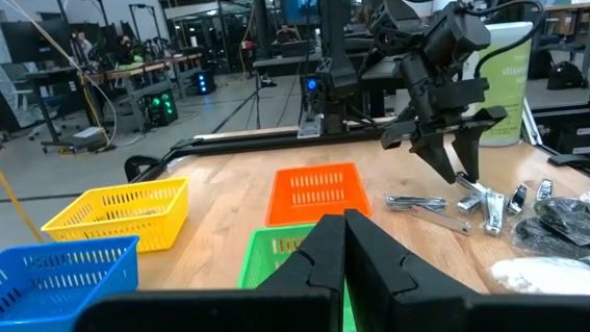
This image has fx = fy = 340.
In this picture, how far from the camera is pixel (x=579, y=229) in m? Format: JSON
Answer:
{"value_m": 0.344}
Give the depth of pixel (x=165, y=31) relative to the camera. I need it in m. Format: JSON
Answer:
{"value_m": 4.782}
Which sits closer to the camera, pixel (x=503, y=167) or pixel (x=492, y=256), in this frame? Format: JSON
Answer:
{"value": "pixel (x=492, y=256)"}
